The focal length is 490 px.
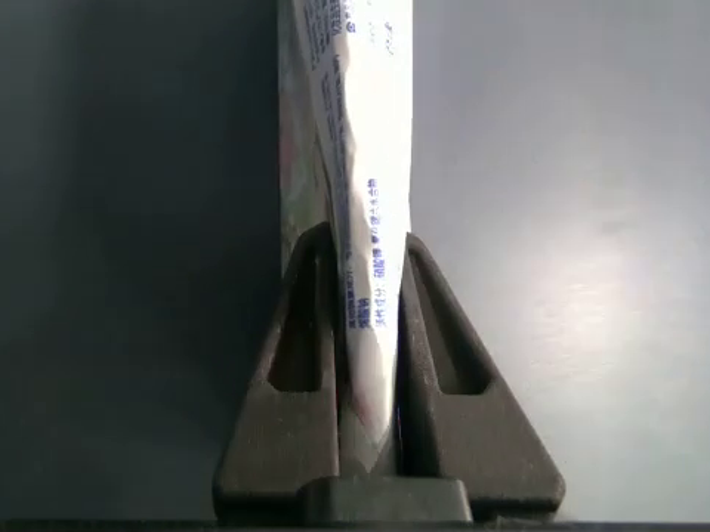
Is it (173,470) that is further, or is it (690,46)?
(690,46)

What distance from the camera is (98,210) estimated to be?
0.154 metres

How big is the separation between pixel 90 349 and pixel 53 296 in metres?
0.022

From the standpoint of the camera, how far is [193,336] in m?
0.148

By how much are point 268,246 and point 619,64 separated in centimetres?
12.8

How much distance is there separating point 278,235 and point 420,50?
79 millimetres

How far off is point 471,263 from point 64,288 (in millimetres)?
130

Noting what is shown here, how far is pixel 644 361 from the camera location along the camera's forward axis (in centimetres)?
14.8

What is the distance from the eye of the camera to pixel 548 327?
0.488ft

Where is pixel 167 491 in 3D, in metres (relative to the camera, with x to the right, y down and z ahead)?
(-0.056, 0.068, 0.139)

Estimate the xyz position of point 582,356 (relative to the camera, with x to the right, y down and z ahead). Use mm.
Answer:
(67, 27, 148)

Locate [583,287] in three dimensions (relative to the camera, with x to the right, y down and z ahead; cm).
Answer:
(6.9, 0.6, 15.1)

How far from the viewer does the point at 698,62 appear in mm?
164

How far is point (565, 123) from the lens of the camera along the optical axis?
16.0 cm

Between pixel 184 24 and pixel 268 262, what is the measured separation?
0.299 feet

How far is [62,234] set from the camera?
0.152m

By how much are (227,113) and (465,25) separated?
0.280ft

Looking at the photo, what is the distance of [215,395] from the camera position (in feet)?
0.474

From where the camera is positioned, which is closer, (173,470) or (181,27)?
(173,470)

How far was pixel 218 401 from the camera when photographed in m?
0.144
